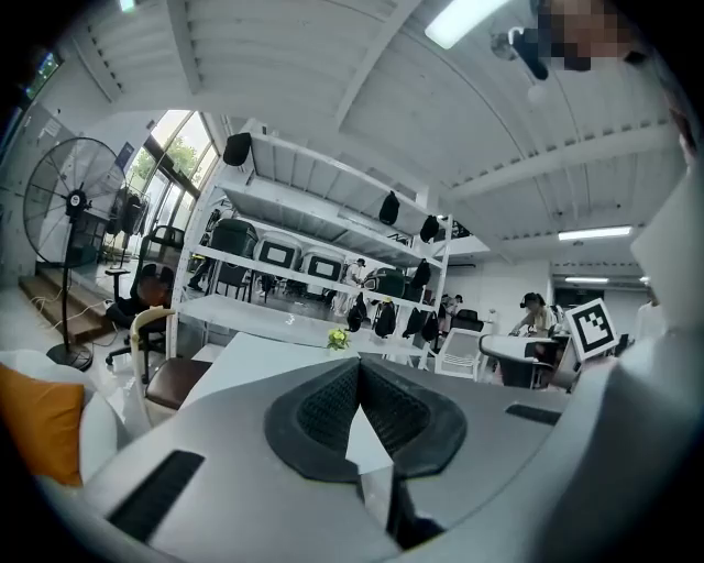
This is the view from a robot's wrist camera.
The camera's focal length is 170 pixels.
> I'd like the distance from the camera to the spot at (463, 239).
4.0 metres.
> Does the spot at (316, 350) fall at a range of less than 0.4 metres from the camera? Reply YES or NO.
NO.
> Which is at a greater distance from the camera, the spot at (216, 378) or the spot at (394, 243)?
The spot at (394, 243).
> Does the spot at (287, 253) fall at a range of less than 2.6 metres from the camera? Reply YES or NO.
YES.
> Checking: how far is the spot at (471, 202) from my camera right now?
2.3 metres.
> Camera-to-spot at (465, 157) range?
1.6 metres.
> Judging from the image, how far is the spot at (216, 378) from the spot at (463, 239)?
5.1 metres.
